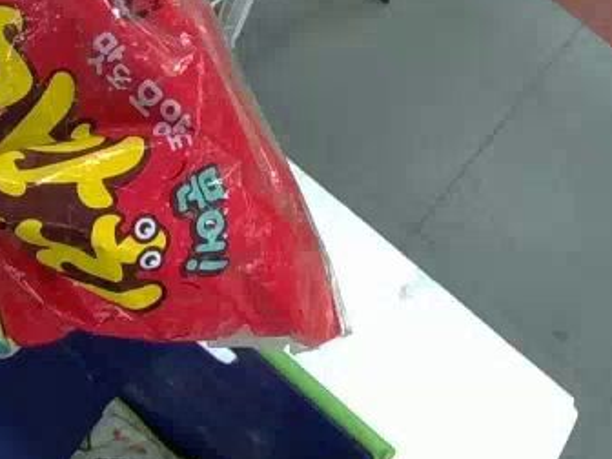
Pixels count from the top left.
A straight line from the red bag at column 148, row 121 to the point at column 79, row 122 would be 2 cm long.
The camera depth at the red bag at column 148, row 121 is 19 cm.
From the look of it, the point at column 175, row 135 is 19 cm from the camera.
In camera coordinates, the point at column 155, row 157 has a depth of 19 cm.
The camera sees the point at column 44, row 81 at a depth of 19 cm.
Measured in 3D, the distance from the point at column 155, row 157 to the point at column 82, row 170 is 2 cm.
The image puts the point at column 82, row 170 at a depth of 18 cm.
